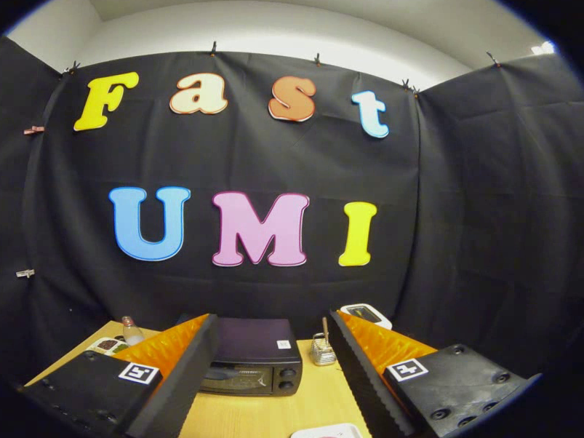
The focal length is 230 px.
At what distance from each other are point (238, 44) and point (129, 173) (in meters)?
0.88

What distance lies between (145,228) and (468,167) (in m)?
1.38

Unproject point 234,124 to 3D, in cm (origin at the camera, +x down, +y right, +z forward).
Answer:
(-41.3, -21.4, 80.4)

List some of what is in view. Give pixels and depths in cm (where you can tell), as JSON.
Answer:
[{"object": "small jar", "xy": [322, 352], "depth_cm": 66.9}, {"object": "toaster oven", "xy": [252, 365]}]

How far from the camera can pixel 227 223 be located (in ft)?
2.67

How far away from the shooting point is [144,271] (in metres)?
0.75

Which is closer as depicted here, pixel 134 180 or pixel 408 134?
pixel 134 180

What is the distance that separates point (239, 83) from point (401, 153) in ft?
2.66

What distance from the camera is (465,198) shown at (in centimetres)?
83.6

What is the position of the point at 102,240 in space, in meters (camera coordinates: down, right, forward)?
(0.110, -0.741, 0.697)

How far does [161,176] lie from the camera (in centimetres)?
75.1

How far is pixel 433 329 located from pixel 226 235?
110.9cm

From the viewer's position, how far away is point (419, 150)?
1019mm

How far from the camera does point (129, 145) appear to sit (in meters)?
0.71

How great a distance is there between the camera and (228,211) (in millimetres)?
815

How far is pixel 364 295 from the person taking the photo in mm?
959
